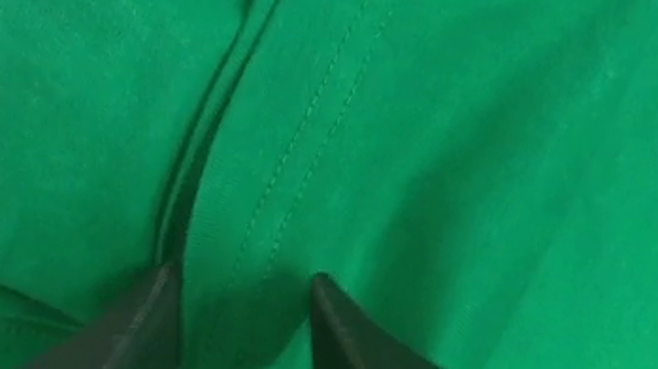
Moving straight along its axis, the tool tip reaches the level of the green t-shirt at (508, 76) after 2.0 inches.
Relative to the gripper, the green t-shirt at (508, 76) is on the right.
